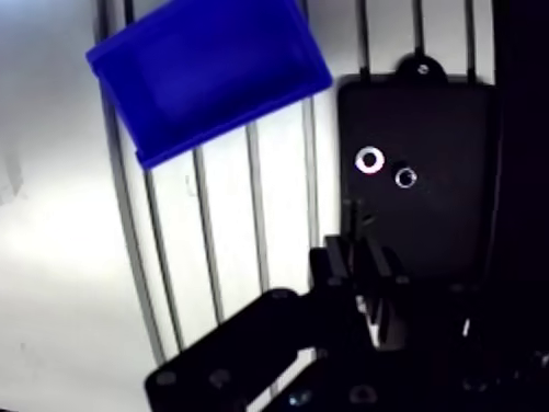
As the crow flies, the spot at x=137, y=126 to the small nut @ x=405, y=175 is 9.3 inches.
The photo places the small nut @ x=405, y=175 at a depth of 14.2 inches.
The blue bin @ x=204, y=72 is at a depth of 13.6 inches.
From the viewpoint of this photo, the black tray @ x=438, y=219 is 14.9 inches away.
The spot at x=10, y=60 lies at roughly 13.2 inches from the camera.
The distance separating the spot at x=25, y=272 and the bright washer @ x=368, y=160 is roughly 15.2 inches.
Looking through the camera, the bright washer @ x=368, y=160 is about 14.2 inches away.
